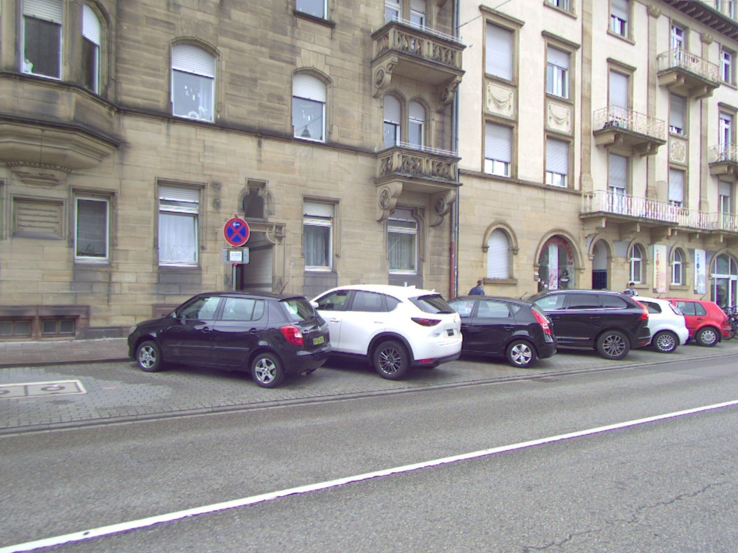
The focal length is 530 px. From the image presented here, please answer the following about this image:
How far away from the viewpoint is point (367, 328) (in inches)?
391

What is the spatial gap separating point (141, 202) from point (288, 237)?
164 inches

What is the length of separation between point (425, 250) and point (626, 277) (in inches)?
494

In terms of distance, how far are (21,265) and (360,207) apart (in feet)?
31.0

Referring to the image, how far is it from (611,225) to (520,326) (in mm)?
15215

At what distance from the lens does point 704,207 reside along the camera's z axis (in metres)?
29.6

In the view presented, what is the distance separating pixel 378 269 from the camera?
1710 cm

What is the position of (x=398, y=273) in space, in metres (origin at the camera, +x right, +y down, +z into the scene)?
(0.95, -0.10, 17.54)

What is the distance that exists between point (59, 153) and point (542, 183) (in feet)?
56.9

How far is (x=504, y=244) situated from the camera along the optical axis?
68.2ft

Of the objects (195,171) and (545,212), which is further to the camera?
(545,212)

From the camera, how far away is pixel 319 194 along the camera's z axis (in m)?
15.8

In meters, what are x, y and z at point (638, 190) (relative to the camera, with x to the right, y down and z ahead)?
(12.64, -3.89, 26.02)

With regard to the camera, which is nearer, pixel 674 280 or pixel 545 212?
pixel 545 212

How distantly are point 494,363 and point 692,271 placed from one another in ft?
72.9

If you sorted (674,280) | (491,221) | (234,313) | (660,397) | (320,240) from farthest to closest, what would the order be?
(674,280), (491,221), (320,240), (234,313), (660,397)

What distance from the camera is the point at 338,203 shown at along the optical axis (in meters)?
16.3

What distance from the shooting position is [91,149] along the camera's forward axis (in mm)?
12003

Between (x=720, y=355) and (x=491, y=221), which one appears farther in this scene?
(x=491, y=221)

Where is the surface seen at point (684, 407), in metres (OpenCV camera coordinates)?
(4.32, 1.74, 7.58)

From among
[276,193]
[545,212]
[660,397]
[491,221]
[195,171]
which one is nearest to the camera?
[660,397]

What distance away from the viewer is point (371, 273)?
17.0 m

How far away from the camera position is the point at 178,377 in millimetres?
8636
